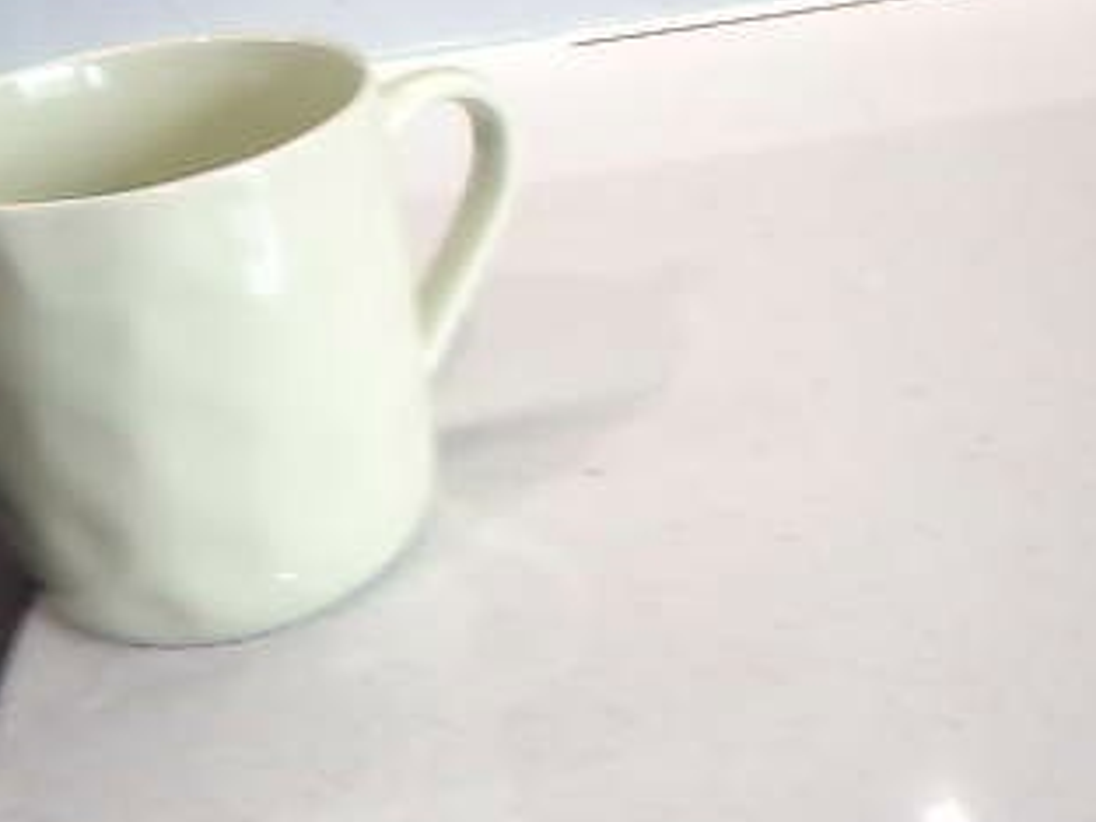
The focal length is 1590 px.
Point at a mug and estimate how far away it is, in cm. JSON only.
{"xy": [183, 334], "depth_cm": 26.1}
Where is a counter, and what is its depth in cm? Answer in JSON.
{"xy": [1006, 561], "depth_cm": 28.8}
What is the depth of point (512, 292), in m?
0.414
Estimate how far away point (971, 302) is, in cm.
37.9
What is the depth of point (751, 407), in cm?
34.7
